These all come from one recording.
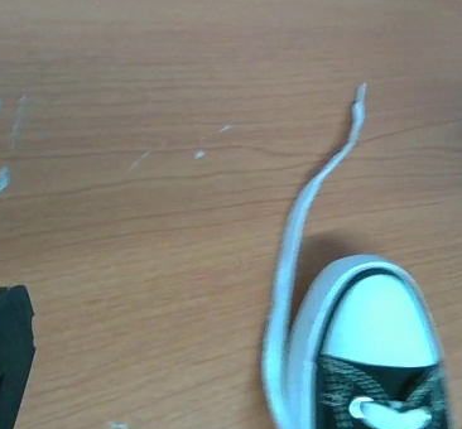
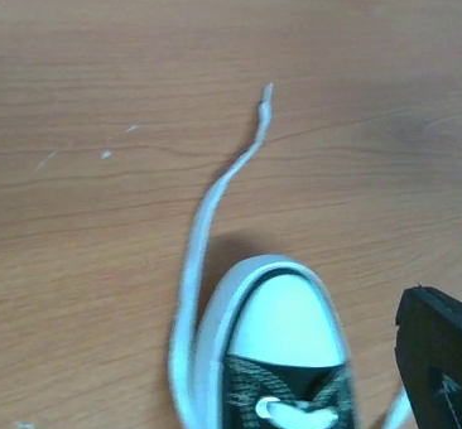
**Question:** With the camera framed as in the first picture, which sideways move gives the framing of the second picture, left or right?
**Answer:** right

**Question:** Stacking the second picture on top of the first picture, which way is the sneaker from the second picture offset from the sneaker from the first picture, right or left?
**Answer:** left

